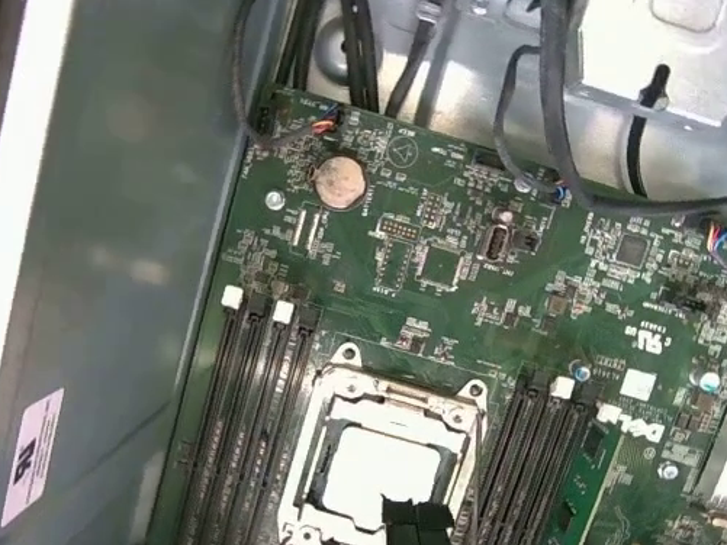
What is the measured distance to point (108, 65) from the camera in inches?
4.76

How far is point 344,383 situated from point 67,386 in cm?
11.8

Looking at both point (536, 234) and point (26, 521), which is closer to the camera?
point (26, 521)

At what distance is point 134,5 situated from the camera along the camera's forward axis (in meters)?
0.125

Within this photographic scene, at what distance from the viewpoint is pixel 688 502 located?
24.5 centimetres

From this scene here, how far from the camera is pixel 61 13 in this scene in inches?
3.43

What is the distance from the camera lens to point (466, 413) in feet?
0.786

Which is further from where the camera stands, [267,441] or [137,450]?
[267,441]

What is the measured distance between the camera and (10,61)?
0.087 meters

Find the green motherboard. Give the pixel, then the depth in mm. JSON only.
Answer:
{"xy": [501, 261], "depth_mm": 238}

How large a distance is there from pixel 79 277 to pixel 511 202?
0.165 meters

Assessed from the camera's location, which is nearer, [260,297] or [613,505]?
[260,297]

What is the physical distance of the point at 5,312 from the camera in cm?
9.2

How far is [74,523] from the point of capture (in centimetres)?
17.3

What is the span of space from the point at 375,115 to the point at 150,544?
0.698 feet

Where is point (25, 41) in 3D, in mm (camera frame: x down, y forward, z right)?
(-34, 87, -49)

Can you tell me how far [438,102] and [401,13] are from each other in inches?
1.57

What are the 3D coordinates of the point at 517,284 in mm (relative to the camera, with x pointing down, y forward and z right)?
(5, 239, 64)
